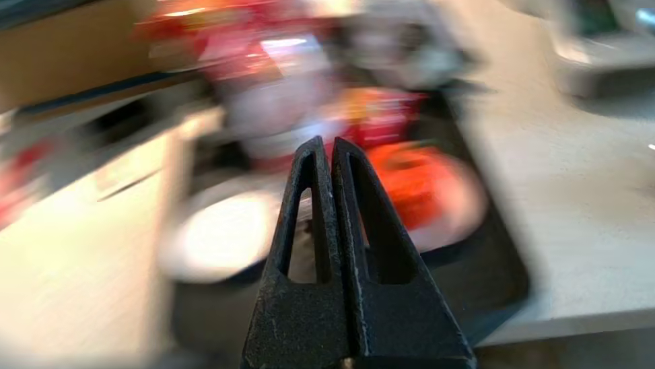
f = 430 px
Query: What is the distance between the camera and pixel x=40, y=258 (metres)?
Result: 0.440 m.
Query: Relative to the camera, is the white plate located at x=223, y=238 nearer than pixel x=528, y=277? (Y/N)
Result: N.
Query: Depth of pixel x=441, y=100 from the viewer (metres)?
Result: 0.472 m.
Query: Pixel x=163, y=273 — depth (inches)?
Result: 16.1 in.
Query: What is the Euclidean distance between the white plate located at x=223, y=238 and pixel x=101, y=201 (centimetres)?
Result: 16.8 cm.
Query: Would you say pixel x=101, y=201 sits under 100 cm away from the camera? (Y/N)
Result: Y.
